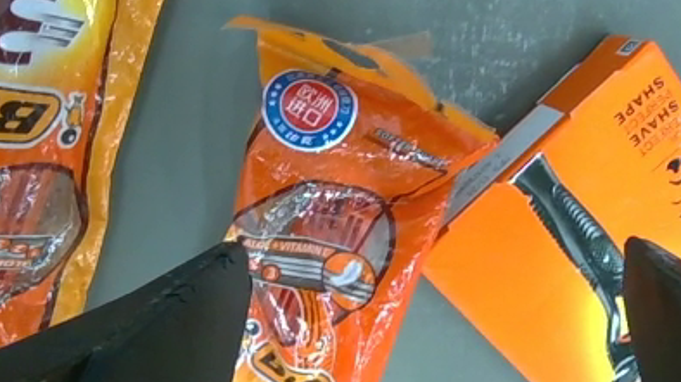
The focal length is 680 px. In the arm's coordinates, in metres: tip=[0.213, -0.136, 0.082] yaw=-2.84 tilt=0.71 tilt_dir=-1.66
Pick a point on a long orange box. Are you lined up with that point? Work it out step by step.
Long orange box: pixel (617, 159)
Where the gripper would land if it went straight down: (388, 207)
Gap right in the picture ≈ 0.075 m
Gap up in the picture ≈ 0.008 m
Picture right, in the arm's axes = (cos(yaw), sin(yaw)) = (cos(-2.84), sin(-2.84)) = (-0.955, -0.297)
Picture up, in the arm's axes = (-sin(yaw), cos(yaw)) = (0.297, -0.955)
Move = gap right · picture right + gap up · picture up = 0.075 · (-0.955, -0.297) + 0.008 · (0.297, -0.955) = (-0.069, -0.030) m
Goal = tip + move = (0.213, -0.136) + (-0.069, -0.030) = (0.144, -0.166) m
Length of the move = √((-0.069)² + (-0.030)²) = 0.075 m
Lined up (within 0.02 m)? 0.075 ≥ 0.02, so no
